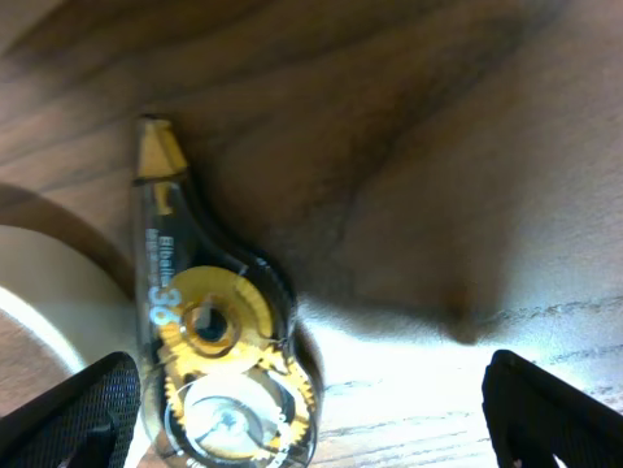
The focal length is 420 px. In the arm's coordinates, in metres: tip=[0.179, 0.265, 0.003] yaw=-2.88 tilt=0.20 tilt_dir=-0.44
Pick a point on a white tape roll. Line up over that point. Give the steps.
White tape roll: at (1, 264)
Spot straight below the gripper: (318, 340)
Gap right in the picture ≈ -0.074 m
Gap up in the picture ≈ 0.024 m
Picture right, in the arm's axes = (cos(yaw), sin(yaw)) = (cos(-2.88), sin(-2.88)) = (-0.966, -0.259)
Picture up, in the arm's axes = (-sin(yaw), cos(yaw)) = (0.259, -0.966)
Move = gap right × picture right + gap up × picture up = -0.074 × (-0.966, -0.259) + 0.024 × (0.259, -0.966) = (0.078, -0.004) m
New position = tip + move = (0.179, 0.265) + (0.078, -0.004) = (0.257, 0.261) m
Distance to move = √(0.078² + (-0.004)²) = 0.078 m
Lined up before moving (within 0.02 m)? 0.078 ≥ 0.02, so no
